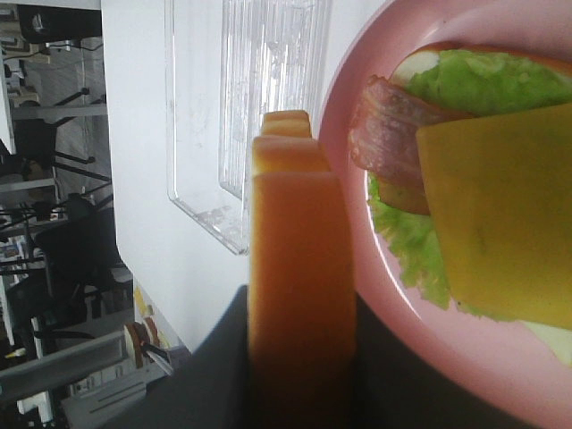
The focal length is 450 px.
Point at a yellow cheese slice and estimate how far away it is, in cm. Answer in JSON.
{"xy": [497, 172], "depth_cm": 17.8}
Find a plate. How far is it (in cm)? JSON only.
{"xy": [497, 359], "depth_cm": 21.9}
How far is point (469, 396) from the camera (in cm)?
6.8
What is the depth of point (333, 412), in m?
0.08
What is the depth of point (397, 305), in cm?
25.8
